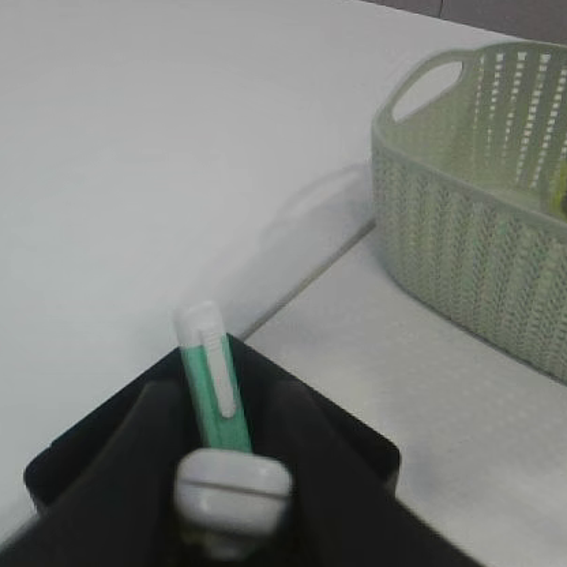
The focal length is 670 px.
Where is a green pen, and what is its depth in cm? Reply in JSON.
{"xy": [203, 342], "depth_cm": 20.4}
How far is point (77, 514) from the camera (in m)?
0.078
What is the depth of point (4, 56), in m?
0.636
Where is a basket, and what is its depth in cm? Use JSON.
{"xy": [548, 290], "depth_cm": 27.7}
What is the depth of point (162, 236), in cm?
41.7
